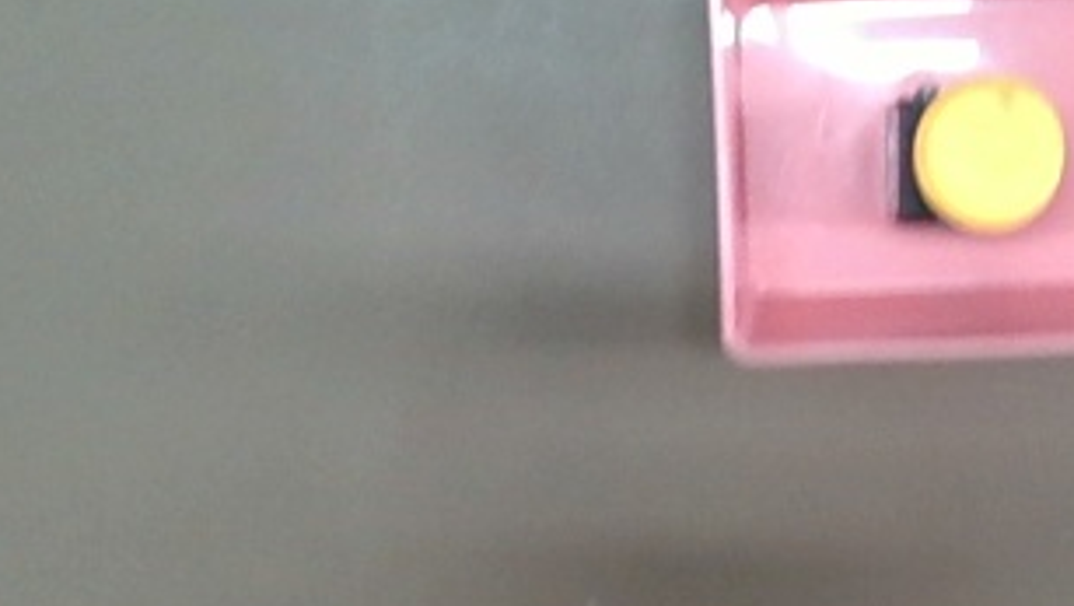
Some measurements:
open gripper how much for the yellow button at (x=988, y=138)? No need to be exact.
40 mm
